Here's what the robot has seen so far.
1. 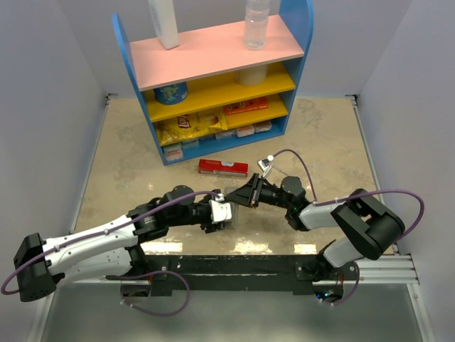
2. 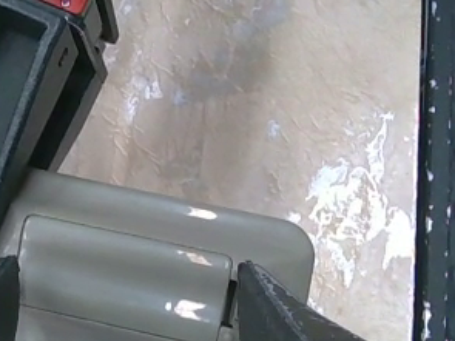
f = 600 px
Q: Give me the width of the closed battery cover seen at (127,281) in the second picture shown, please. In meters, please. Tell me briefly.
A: Somewhere near 0.022 metres.
